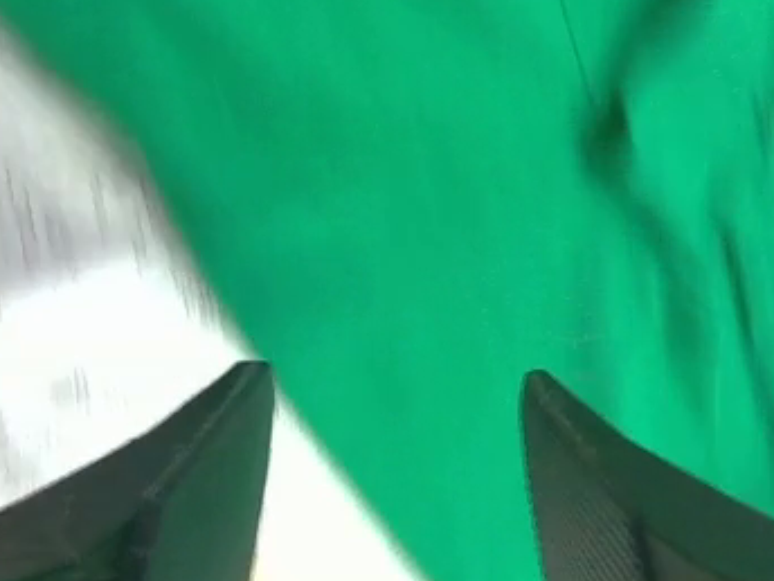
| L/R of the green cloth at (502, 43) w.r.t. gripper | Right |
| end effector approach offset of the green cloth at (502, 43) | 8.8 cm |
